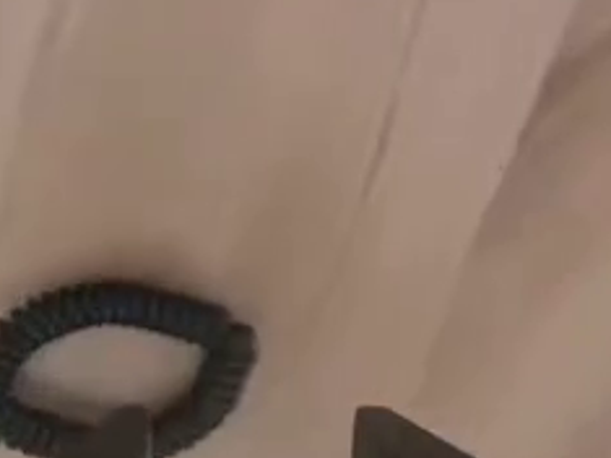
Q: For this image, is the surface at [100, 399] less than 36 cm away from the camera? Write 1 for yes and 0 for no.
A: 1
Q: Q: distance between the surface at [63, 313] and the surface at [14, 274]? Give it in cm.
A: 1.4 cm
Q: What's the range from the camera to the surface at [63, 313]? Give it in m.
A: 0.169 m
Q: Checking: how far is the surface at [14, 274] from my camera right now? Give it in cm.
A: 17.2 cm
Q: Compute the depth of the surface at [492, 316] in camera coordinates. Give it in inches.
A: 7.3 in
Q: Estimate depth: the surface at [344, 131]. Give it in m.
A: 0.177 m
